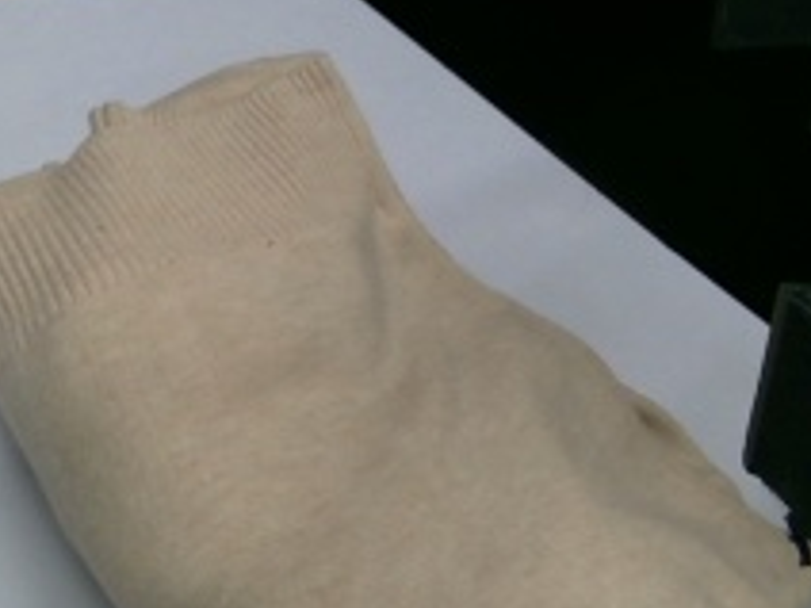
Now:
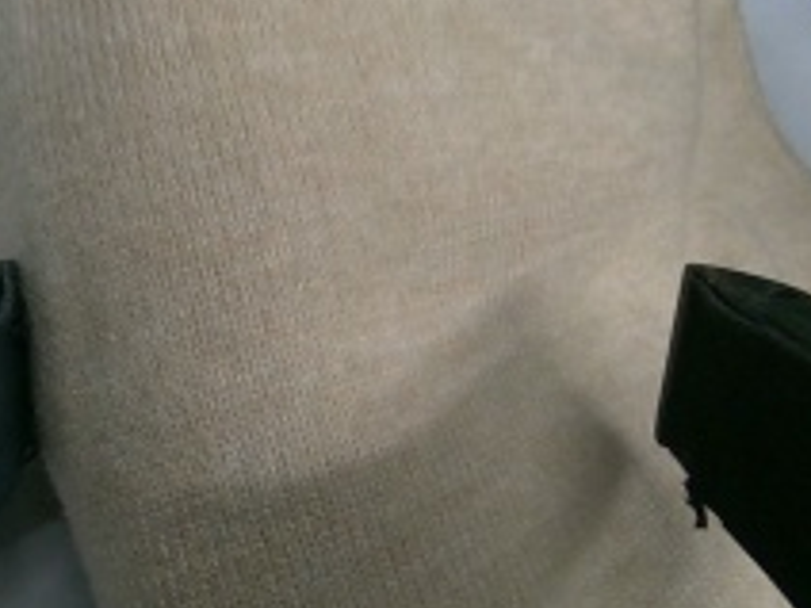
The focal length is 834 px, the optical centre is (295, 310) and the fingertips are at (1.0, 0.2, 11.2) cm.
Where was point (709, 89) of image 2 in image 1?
[396, 273]
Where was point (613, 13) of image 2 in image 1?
[291, 270]
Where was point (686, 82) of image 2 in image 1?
[348, 284]
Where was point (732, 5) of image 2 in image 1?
[413, 221]
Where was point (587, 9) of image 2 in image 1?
[272, 275]
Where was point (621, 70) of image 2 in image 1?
[295, 297]
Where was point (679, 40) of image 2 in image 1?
[343, 265]
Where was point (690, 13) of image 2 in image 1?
[350, 249]
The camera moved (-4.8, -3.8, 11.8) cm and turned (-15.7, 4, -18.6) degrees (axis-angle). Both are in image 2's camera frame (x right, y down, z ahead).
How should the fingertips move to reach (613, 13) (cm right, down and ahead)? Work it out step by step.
Match in image 1: (291, 270)
Lens distortion: small
With the camera's turn undone = (291, 270) rotated by (15.7, -4, 18.6) degrees = (284, 27)
Shift in x = 284 − 613 = -329 px
Pixels from centre = 284 − 295 = -11 px
Depth = (focal length × move right − pixels from centre × move ahead) ÷ shift = (834 × (-4.8) − (-11) × 11.8) ÷ (-329) = (-4003.2 − (-129.8)) ÷ (-329) = -3873.4 ÷ (-329) = 11.8 cm
Right of the camera = (x − centre x) × depth ÷ focal length = (613 − 295) × 11.8 ÷ 834 = 4.5 cm
Down from the camera = (y − centre y) × depth ÷ focal length = (13 − 310) × 11.8 ÷ 834 = -4.2 cm
Offset = (right, down, depth) − fingertips = (4.5, -4.2, 11.8) − (1.0, 0.2, 11.2) = (3.5, -4.4, 0.6) cm
Between the fingers? no
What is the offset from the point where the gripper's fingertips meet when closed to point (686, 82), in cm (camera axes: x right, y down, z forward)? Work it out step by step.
Match in image 1: (348, 284)
Lens distortion: small
With the camera's turn undone = (348, 284) rotated by (15.7, -4, 18.6) degrees = (335, 62)
Shift in x = 335 − 686 = -351 px
Pixels from centre = 335 − 295 = 40 px
Depth = (focal length × move right − pixels from centre × move ahead) ÷ shift = (834 × (-4.8) − 40 × 11.8) ÷ (-351) = (-4003.2 − 472) ÷ (-351) = -4475.2 ÷ (-351) = 12.7 cm
Right of the camera = (x − centre x) × depth ÷ focal length = (686 − 295) × 12.7 ÷ 834 = 6.0 cm
Down from the camera = (y − centre y) × depth ÷ focal length = (82 − 310) × 12.7 ÷ 834 = -3.5 cm
Offset = (right, down, depth) − fingertips = (6.0, -3.5, 12.7) − (1.0, 0.2, 11.2) = (5.0, -3.7, 1.5) cm
Between the fingers? no
